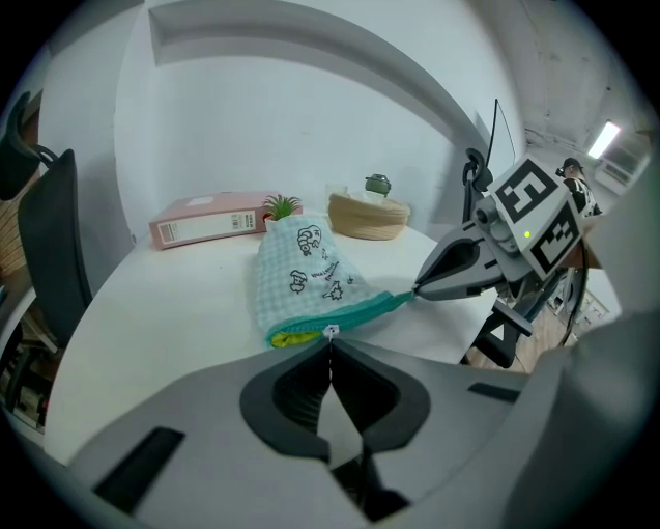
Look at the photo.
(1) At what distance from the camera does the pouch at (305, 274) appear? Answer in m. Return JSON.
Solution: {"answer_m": 0.166}
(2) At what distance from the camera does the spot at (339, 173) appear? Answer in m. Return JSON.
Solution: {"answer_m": 0.644}
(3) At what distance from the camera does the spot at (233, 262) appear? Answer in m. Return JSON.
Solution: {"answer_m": 0.227}
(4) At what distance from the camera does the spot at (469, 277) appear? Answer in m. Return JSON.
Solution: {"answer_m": 0.132}
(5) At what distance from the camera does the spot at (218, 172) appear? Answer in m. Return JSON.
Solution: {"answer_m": 0.439}
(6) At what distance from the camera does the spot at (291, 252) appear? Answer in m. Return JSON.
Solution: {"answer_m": 0.176}
